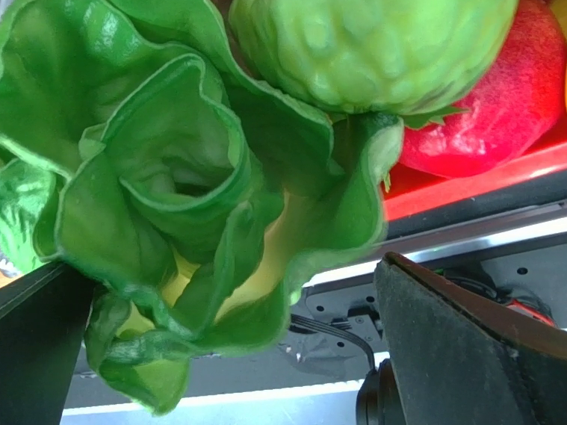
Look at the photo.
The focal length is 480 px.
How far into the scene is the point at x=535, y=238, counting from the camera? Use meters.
0.317 m
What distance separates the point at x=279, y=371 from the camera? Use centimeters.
44.5 cm
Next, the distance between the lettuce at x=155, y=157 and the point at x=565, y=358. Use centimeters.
9.0 cm
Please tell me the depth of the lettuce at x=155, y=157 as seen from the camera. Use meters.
0.116 m
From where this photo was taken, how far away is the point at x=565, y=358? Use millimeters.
69 mm
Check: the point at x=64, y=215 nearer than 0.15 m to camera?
Yes
